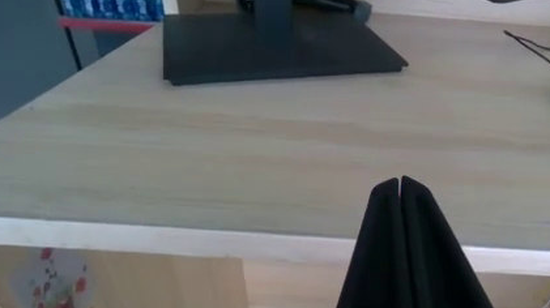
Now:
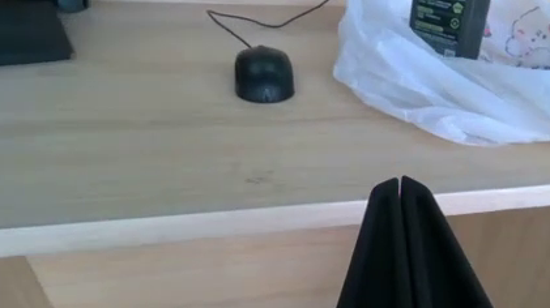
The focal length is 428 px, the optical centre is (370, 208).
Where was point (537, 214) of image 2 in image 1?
out of view
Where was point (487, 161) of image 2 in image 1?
out of view
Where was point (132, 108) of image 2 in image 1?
[500, 130]
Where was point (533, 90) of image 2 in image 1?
out of view
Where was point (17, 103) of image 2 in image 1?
[395, 115]
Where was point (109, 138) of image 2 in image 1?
[508, 161]
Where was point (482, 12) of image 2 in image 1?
out of view
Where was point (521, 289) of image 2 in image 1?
out of view
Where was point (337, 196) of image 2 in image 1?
out of view
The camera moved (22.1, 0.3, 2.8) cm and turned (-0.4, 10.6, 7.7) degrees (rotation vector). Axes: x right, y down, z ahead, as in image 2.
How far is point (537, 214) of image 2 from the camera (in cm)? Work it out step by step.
In image 1: out of view, so can't triangulate
Estimated depth ≈ 51.6 cm
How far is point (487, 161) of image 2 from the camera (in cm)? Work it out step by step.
In image 1: out of view, so can't triangulate
Estimated depth ≈ 30.4 cm
